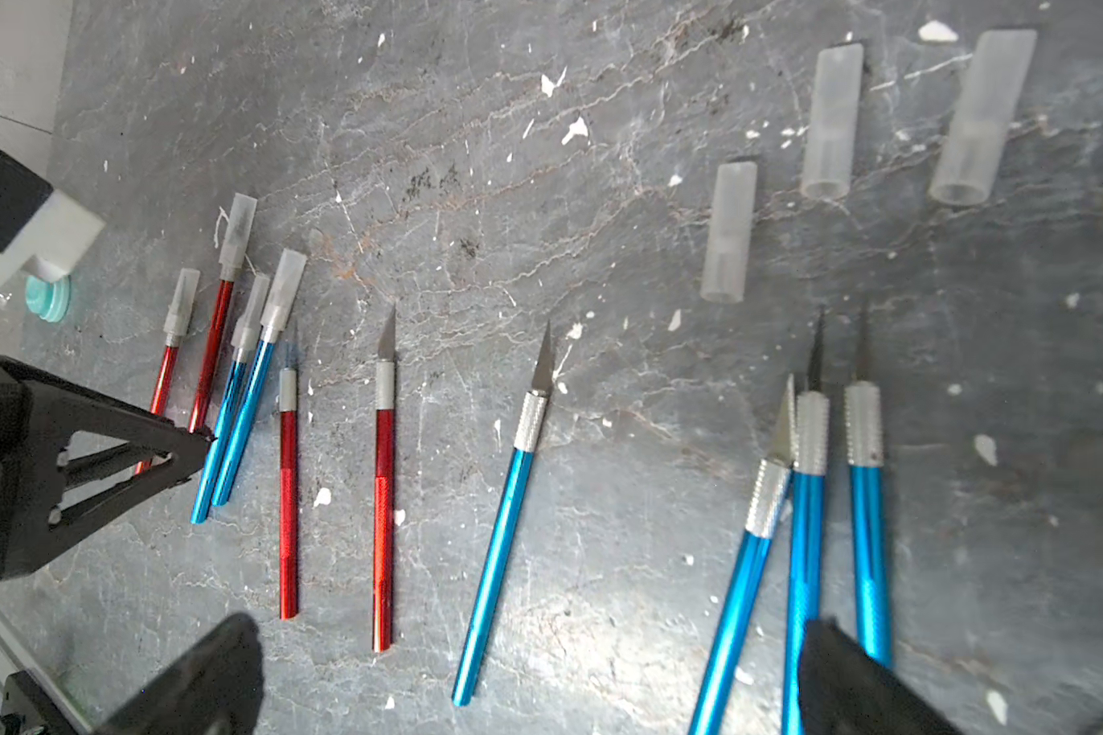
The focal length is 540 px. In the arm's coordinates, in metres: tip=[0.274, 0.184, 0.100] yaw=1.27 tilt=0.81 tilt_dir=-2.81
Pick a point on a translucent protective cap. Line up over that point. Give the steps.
Translucent protective cap: pixel (727, 250)
Spot straight below the gripper: (690, 549)
Offset right in the image: about 0.019 m
Offset up in the image: about 0.085 m
Image right, in the arm's axes = (cos(yaw), sin(yaw)) = (cos(1.27), sin(1.27)) = (0.296, 0.955)
Image up, in the arm's axes = (-sin(yaw), cos(yaw)) = (-0.955, 0.296)
Move = offset right * image right + offset up * image up = 0.019 * (0.296, 0.955) + 0.085 * (-0.955, 0.296) = (-0.076, 0.043) m
Target = tip + move = (0.274, 0.184) + (-0.076, 0.043) = (0.198, 0.227) m
Length of the move = sqrt((-0.076)^2 + 0.043^2) = 0.087 m
Already lined up (within 0.02 m)? 0.087 >= 0.02, so no
